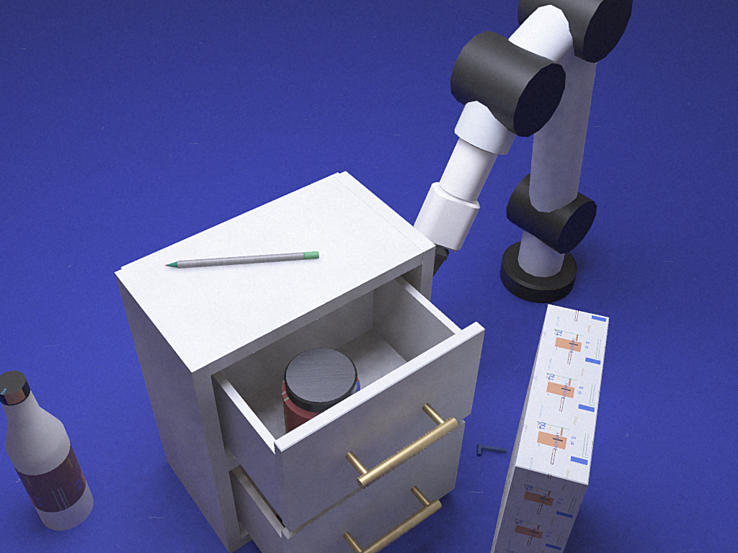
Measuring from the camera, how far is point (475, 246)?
1293mm

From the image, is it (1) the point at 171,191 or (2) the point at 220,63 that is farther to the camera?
(2) the point at 220,63

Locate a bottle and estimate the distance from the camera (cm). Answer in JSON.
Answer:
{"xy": [43, 457], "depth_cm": 83.9}

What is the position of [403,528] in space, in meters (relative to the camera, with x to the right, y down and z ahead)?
(0.035, 0.261, 0.844)

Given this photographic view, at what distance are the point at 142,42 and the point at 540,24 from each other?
1.122 metres

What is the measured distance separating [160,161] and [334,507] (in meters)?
0.846

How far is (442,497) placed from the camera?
38.20 inches

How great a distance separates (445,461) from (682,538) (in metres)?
0.296

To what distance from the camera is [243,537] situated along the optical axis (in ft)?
2.998

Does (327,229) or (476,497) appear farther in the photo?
(476,497)

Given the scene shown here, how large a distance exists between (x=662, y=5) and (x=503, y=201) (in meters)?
0.873

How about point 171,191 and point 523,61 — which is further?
point 171,191

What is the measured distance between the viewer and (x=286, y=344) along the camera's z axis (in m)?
0.849

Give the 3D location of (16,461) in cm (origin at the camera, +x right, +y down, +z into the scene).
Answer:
(-36.2, 19.1, 84.0)

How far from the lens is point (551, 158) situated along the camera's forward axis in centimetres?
103.8

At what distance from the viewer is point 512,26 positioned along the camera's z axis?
5.995ft

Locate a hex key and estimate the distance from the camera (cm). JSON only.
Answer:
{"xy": [488, 448], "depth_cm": 101.4}

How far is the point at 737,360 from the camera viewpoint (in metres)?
1.132

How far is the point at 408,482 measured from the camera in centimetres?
86.6
